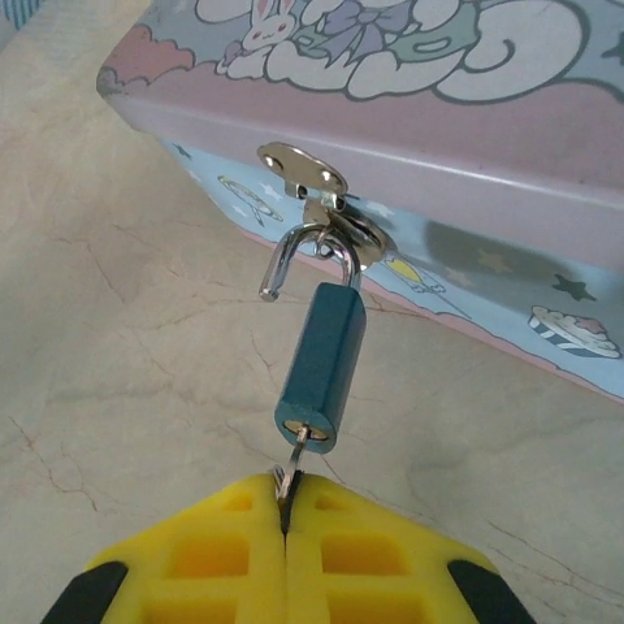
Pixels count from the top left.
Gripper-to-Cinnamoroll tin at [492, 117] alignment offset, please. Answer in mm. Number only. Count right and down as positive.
(28, -66)
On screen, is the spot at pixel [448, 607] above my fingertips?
no
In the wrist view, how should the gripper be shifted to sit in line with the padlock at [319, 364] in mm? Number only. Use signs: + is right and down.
(5, -28)
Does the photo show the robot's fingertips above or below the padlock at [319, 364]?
below
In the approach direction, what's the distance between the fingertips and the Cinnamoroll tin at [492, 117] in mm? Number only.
7
